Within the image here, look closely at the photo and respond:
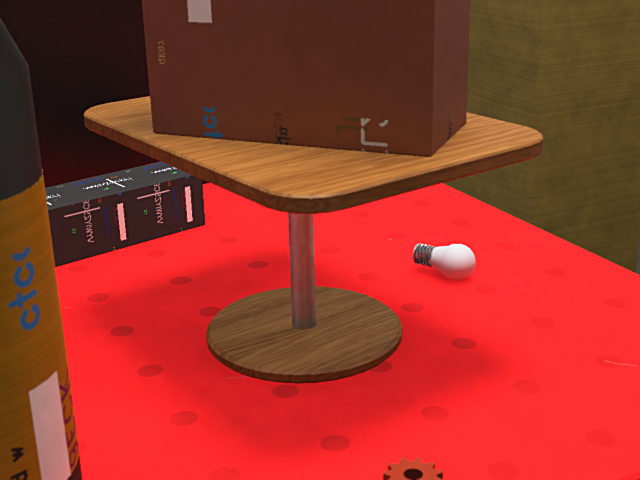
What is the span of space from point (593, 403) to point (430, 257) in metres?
0.172

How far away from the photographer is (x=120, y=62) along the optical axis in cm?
73.8

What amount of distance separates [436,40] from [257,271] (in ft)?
0.856

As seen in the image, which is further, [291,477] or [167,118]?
[167,118]

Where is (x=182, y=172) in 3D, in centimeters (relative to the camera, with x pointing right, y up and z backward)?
(-10.1, 4.9, -70.0)

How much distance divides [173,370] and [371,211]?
10.83 inches

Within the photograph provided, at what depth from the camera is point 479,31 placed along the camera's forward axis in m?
2.320

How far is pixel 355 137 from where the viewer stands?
43.5cm

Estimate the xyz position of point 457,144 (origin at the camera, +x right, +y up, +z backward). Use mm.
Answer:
(64, 44, -444)

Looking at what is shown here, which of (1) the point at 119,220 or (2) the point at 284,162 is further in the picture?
(1) the point at 119,220

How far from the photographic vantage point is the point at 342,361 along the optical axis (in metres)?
0.493

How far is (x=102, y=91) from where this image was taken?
744 millimetres

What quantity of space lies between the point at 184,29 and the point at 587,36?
6.204 ft

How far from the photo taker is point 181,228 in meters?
0.702

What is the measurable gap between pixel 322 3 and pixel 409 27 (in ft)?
0.134

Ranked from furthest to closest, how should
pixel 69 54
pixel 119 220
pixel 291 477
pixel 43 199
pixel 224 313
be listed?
pixel 69 54
pixel 119 220
pixel 224 313
pixel 291 477
pixel 43 199

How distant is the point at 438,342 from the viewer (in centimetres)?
52.8

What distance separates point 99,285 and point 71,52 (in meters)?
0.207

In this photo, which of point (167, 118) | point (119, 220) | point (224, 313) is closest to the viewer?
point (167, 118)

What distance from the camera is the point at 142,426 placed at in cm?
45.4

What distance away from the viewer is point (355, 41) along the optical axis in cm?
41.9

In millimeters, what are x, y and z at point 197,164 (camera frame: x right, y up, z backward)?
(-55, 34, -427)
